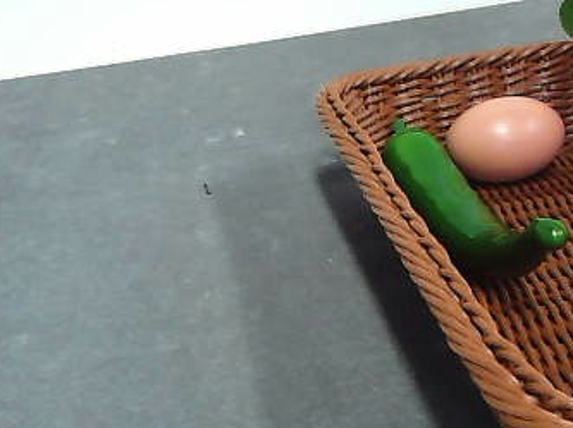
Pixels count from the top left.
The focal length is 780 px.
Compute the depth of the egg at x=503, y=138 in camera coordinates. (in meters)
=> 0.410 meters
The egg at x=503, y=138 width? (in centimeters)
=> 6.0 centimeters
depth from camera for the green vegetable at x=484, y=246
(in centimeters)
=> 33.7 centimeters
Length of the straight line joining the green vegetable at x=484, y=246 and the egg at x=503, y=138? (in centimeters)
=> 10.0 centimeters
